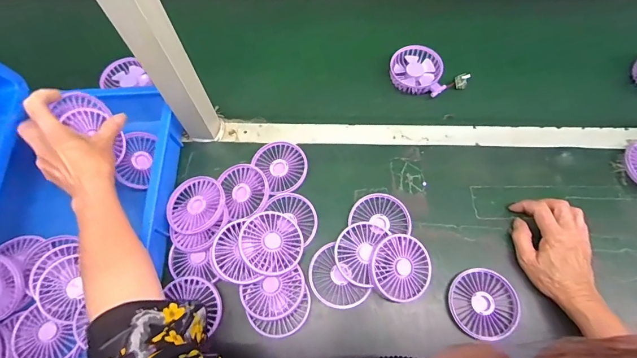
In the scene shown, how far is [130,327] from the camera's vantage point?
1.111 ft

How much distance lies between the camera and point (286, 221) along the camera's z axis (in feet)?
1.655

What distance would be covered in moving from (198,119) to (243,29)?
1.373 feet

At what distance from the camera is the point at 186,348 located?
32.2cm

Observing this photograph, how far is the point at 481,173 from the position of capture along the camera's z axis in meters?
0.547

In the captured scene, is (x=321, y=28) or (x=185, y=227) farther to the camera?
(x=321, y=28)

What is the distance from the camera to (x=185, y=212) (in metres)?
0.517

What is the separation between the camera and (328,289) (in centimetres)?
48.9

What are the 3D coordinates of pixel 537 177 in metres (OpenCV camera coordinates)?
(0.332, -0.003, 0.538)

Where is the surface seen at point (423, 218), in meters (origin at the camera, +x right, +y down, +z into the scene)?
(0.155, 0.058, 0.521)

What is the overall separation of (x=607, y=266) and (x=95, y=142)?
0.703m

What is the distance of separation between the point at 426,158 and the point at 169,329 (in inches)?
16.41

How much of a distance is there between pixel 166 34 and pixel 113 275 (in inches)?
10.86

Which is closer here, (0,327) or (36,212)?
(0,327)

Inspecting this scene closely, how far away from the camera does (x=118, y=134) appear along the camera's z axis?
0.512 metres

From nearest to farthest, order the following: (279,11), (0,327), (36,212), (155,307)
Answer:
(155,307)
(0,327)
(36,212)
(279,11)

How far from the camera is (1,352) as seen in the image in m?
0.442

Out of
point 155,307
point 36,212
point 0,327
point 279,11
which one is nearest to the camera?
point 155,307

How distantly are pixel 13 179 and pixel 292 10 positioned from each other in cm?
62.7

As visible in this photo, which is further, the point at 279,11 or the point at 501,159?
the point at 279,11

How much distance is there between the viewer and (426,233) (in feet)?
1.688

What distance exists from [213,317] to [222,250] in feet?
0.286

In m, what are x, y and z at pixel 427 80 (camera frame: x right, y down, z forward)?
(0.191, -0.172, 0.619)
